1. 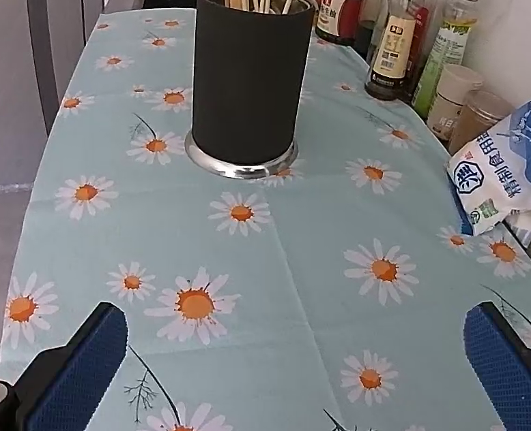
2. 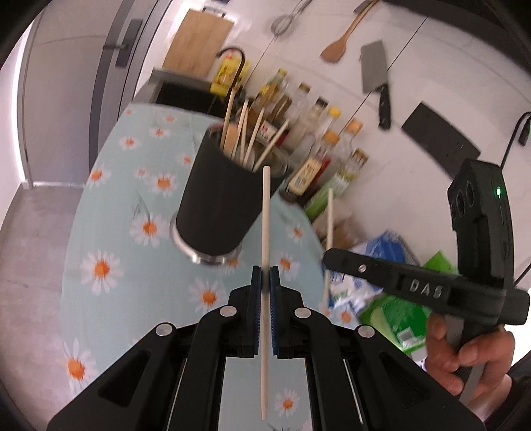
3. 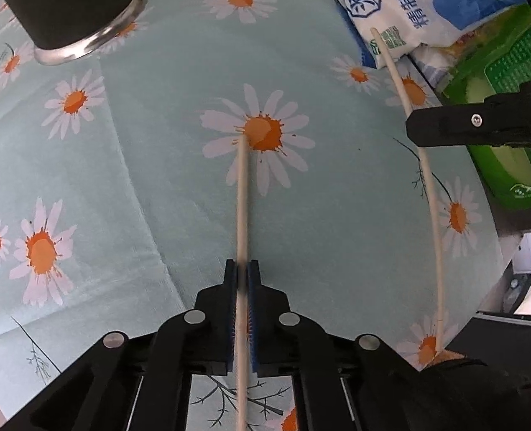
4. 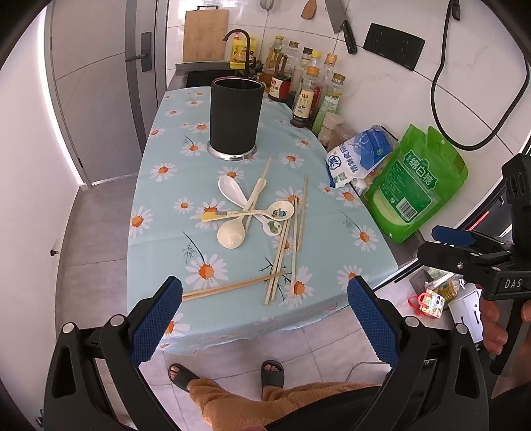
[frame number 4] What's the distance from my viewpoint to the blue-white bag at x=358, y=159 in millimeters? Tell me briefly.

It's 420 mm away.

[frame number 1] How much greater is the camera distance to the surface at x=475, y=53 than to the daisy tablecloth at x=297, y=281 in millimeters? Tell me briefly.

Something like 166 mm.

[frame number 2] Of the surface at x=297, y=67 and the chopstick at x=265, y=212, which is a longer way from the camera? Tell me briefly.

The surface at x=297, y=67 is deeper.

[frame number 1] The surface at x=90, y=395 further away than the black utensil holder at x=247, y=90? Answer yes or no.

No

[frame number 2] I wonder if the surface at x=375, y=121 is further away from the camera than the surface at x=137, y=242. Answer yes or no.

Yes

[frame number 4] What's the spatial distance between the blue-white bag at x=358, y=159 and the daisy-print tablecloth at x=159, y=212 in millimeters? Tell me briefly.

About 430 mm apart.

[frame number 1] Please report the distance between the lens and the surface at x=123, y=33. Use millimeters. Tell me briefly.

Maybe 678 mm.

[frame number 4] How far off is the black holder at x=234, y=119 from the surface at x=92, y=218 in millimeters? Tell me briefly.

I'd say 1592 mm.

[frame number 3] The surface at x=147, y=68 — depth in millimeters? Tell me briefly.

140 mm.

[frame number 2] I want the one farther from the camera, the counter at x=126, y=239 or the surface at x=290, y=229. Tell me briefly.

The surface at x=290, y=229 is the more distant one.

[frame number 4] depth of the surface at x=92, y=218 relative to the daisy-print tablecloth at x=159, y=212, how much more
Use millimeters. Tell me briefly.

Around 878 mm, I think.

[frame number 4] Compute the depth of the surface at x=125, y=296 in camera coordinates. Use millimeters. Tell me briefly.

The camera is 971 mm from the surface at x=125, y=296.

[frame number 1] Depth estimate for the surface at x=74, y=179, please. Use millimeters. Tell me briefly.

387 mm, roughly.

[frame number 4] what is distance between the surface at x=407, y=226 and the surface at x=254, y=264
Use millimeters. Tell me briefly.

It comes to 311 mm.

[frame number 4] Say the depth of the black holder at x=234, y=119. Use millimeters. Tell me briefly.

Somewhere near 366 mm.

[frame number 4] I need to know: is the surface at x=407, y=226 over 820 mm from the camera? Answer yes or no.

No

